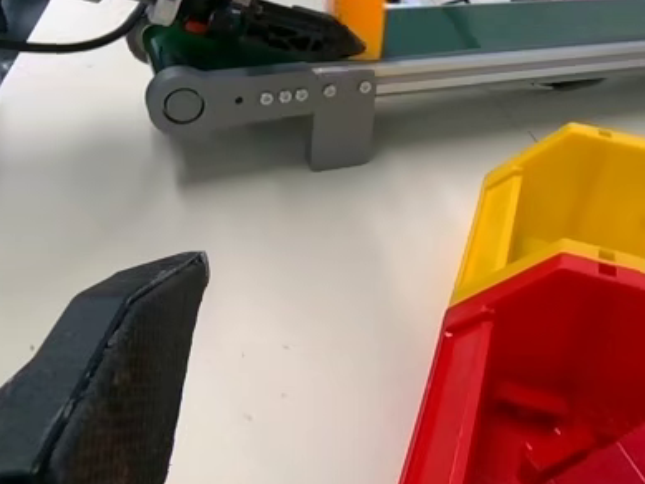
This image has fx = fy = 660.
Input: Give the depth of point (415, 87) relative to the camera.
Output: 433 millimetres
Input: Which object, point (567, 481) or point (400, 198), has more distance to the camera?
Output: point (400, 198)
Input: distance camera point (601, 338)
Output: 256 millimetres
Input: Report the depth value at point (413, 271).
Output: 368 millimetres
